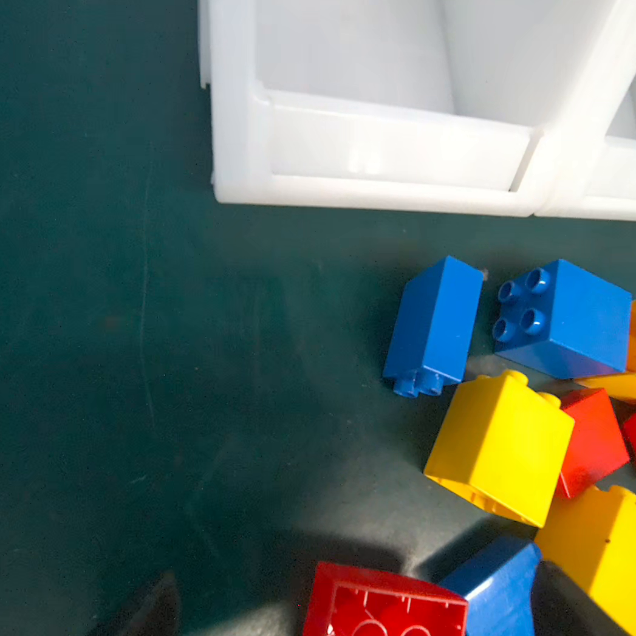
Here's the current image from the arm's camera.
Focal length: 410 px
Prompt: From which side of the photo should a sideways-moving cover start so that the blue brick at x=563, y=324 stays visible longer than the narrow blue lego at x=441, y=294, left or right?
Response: left

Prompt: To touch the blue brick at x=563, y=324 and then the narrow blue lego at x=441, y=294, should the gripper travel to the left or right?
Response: left

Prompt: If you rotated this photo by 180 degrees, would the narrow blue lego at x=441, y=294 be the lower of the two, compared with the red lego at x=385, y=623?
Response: yes

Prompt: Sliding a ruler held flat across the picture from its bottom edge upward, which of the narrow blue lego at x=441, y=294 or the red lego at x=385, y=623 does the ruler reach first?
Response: the red lego

